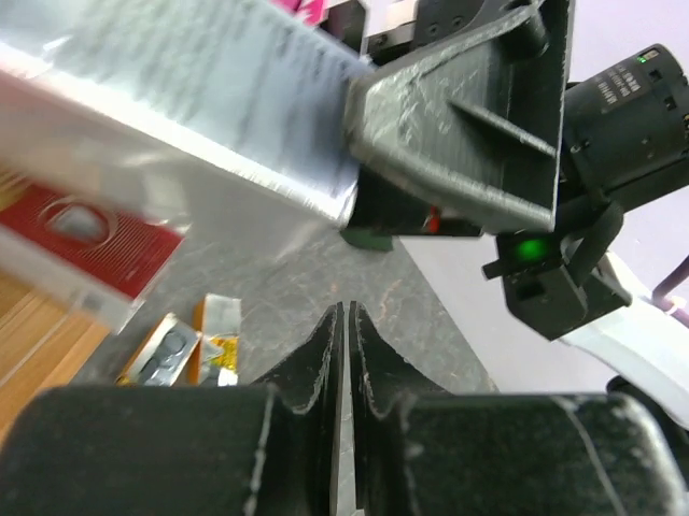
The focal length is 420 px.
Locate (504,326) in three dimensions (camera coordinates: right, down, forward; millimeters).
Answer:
(320, 138, 874)

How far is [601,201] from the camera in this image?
0.22m

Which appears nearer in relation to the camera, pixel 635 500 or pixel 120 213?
pixel 635 500

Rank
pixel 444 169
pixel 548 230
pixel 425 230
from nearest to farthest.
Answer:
pixel 444 169 → pixel 548 230 → pixel 425 230

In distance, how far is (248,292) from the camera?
0.63 meters

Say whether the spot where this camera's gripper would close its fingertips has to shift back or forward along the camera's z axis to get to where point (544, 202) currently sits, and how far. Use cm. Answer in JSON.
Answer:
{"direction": "back", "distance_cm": 2.0}

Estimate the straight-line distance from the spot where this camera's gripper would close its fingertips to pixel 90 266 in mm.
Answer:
150

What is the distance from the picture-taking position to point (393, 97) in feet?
0.29

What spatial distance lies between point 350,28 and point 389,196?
7.2 centimetres

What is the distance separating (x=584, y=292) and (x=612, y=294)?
0.02 m

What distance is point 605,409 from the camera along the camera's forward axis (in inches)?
1.30

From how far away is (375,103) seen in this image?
8.5 cm

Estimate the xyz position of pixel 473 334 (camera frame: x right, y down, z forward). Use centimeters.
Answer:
(26.6, 16.3, 91.5)

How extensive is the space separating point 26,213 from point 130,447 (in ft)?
0.78

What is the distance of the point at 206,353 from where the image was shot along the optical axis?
0.49m

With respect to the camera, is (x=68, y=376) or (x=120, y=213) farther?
(x=68, y=376)

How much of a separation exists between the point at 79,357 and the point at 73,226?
0.927ft

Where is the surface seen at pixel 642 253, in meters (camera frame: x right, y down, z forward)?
(0.493, -0.011, 0.706)

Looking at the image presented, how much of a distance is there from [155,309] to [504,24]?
1.703 feet

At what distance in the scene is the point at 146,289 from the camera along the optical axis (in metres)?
0.24

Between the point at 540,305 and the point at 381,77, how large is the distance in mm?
208

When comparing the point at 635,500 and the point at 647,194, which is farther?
the point at 647,194

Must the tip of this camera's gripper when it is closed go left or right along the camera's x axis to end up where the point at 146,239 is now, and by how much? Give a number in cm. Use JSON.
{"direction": "left", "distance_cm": 11.7}

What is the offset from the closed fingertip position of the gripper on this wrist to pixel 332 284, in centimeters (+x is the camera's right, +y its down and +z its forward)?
(-3.1, 2.5, 59.7)

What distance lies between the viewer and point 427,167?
3.90 inches

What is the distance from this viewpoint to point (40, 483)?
30mm

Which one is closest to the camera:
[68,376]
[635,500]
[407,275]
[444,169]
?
[635,500]
